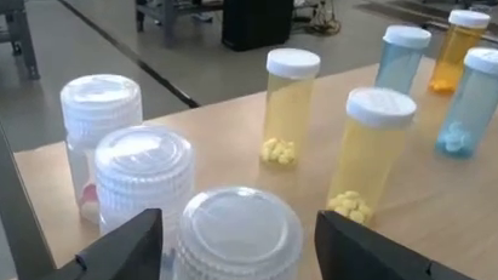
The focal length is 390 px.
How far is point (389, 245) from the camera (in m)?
0.082
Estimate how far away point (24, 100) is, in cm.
232.0
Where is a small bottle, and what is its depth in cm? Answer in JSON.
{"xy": [492, 66], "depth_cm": 21.0}
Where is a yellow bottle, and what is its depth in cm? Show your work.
Pixel: (468, 22)
Opposite edges: (444, 94), (471, 11)
Apparent span = √((471 - 444)² + (94 - 11)²) = 87 px
Real span ≈ 6.4 cm
Depth = focal length × real span / apparent span = 390 × 6.4 / 87 = 28.7 cm
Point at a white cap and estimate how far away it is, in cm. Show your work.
Pixel: (293, 64)
Opposite edges: (267, 64), (319, 64)
Apparent span = 319 - 267 = 52 px
Real span ≈ 2.5 cm
Depth = focal length × real span / apparent span = 390 × 2.5 / 52 = 18.8 cm
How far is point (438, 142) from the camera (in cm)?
24.5
